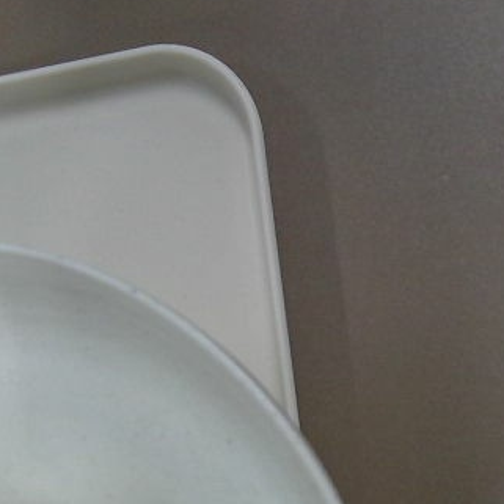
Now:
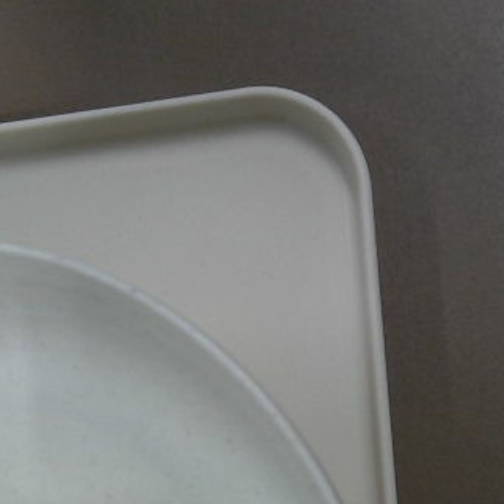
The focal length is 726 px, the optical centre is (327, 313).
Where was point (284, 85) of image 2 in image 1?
[183, 42]
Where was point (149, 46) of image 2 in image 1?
[62, 11]
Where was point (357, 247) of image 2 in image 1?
[256, 187]
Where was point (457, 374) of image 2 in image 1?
[349, 296]
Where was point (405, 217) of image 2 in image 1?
[298, 158]
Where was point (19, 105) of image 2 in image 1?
out of view
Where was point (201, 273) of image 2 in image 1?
[120, 219]
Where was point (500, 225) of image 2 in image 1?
[381, 161]
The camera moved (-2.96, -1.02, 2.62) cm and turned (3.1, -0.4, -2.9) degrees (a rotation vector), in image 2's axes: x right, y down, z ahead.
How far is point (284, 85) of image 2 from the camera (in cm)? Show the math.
Match in image 1: (183, 42)
Lens distortion: small
Corrected for the turn = (183, 42) rotated by (-3.1, 0.4, 2.9) degrees = (204, 80)
Disparity in x = 204 − 284 = -80 px
Pixels from centre = 204 − 327 = -123 px
Depth = (focal length × move right − pixels from centre × move ahead) ÷ disparity = (726 × (-2.96) − (-123) × 2.62) ÷ (-80) = (-2148.96 − (-322.26)) ÷ (-80) = -1826.7 ÷ (-80) = 22.8 cm
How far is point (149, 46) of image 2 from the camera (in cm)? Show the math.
Match in image 1: (62, 11)
Lens distortion: small
Corrected for the turn = (62, 11) rotated by (-3.1, 0.4, 2.9) degrees = (87, 44)
Disparity in x = 87 − 149 = -62 px
Pixels from centre = 87 − 327 = -240 px
Depth = (focal length × move right − pixels from centre × move ahead) ÷ disparity = (726 × (-2.96) − (-240) × 2.62) ÷ (-62) = (-2148.96 − (-628.8)) ÷ (-62) = -1520.16 ÷ (-62) = 24.5 cm
